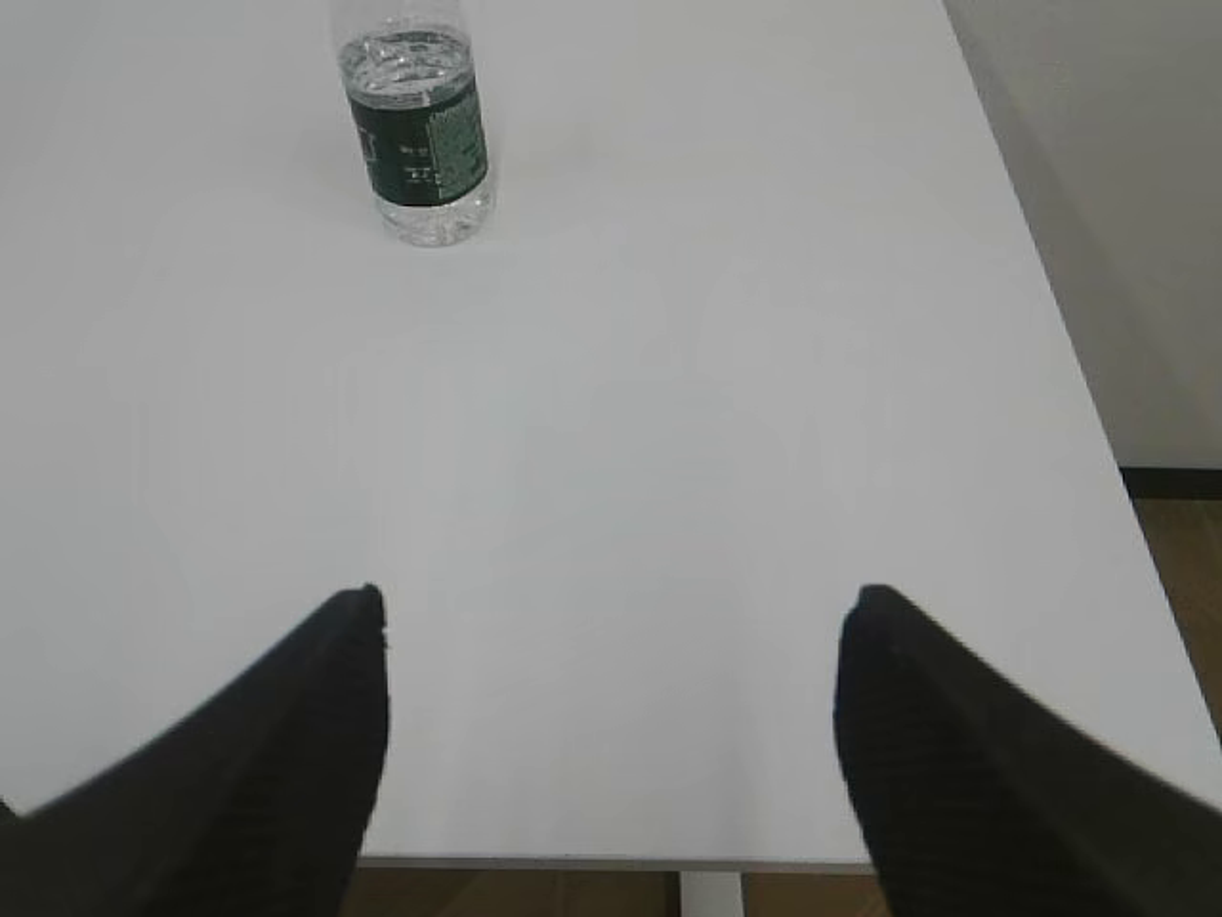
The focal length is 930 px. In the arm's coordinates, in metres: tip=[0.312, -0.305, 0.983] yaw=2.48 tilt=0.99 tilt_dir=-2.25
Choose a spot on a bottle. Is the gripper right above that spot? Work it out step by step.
Bottle: at (417, 132)
Where the gripper would land: (584, 865)
Offset right in the image ≈ -0.074 m
Offset up in the image ≈ 0.290 m
Image right, in the arm's axes = (cos(yaw), sin(yaw)) = (cos(2.48), sin(2.48)) = (-0.789, 0.614)
Image up, in the arm's axes = (-sin(yaw), cos(yaw)) = (-0.614, -0.789)
Move = offset right * image right + offset up * image up = -0.074 * (-0.789, 0.614) + 0.290 * (-0.614, -0.789) = (-0.120, -0.274) m
Target = tip + move = (0.312, -0.305) + (-0.120, -0.274) = (0.192, -0.579) m
Distance to move = sqrt((-0.120)^2 + (-0.274)^2) = 0.299 m
Lined up (within 0.02 m)? 0.299 >= 0.02, so no
